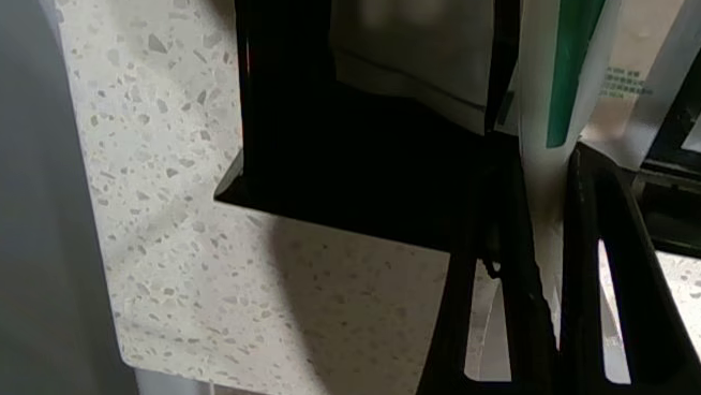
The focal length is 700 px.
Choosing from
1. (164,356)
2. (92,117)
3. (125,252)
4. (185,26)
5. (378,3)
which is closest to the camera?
(378,3)

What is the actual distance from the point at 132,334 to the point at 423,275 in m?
0.123

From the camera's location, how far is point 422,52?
0.569 feet

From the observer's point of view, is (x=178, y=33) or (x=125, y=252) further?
(x=125, y=252)

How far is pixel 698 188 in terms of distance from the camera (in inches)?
6.61

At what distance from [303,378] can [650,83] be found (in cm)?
18.2

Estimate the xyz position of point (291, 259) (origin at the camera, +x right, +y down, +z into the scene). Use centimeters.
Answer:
(-1.8, 2.0, 24.0)

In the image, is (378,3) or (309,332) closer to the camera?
(378,3)

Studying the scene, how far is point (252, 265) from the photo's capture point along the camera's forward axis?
9.71 inches

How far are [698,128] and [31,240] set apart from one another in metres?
1.151

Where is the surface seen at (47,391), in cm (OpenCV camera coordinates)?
(-52.3, 34.3, 135.8)

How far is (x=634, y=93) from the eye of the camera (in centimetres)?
15.9

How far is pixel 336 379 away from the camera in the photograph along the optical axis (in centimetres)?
27.7

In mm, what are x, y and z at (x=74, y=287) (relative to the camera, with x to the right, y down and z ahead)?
(-424, 141, 1205)

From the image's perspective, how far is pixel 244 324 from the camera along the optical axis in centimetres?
26.8

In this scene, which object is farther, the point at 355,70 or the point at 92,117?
the point at 92,117

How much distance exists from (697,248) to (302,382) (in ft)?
0.566

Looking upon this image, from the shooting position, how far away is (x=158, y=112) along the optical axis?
0.707ft

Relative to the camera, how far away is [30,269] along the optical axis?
3.947 ft

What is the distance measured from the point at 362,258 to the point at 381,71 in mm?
72

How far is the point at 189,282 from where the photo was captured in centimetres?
26.0

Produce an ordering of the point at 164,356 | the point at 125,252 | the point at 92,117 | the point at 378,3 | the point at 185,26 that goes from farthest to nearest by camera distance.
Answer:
the point at 164,356, the point at 125,252, the point at 92,117, the point at 185,26, the point at 378,3
